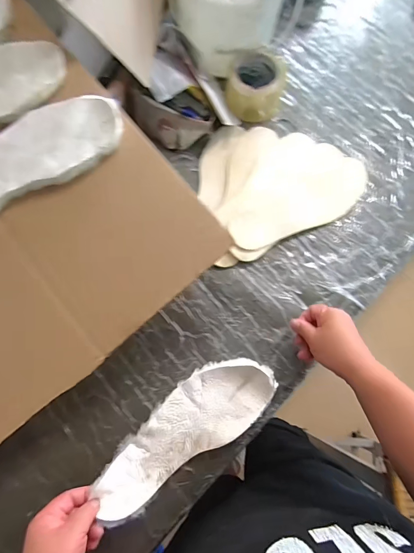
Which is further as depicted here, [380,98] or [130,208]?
[380,98]

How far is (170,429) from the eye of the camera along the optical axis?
0.438 metres

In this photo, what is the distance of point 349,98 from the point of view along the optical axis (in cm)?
63.2

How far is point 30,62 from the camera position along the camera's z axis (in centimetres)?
41.9

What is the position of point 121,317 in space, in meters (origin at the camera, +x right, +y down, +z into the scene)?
(-0.106, 0.050, 0.397)

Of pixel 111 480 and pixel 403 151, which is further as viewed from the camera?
pixel 403 151

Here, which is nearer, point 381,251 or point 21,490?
point 21,490

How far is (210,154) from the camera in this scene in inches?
22.77

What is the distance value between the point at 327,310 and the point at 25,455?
0.461 m

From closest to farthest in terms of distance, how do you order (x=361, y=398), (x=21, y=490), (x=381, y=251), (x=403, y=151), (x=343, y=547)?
(x=343, y=547) < (x=361, y=398) < (x=21, y=490) < (x=381, y=251) < (x=403, y=151)

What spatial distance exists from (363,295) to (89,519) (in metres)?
0.483

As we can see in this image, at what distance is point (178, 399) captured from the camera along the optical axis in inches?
17.76

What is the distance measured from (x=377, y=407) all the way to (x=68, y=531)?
0.366m

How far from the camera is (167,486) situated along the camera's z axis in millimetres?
426

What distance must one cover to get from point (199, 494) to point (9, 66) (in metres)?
0.624

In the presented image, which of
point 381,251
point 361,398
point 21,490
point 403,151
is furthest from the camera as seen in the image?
point 403,151

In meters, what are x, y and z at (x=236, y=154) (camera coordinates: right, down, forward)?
(0.053, -0.219, 0.576)

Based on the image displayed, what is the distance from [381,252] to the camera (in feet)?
1.771

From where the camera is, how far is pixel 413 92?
0.633m

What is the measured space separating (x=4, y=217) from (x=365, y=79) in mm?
702

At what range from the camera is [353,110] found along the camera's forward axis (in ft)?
2.029

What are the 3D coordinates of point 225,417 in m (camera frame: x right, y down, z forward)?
(0.026, 0.193, 0.440)

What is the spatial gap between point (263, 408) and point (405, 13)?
0.863m
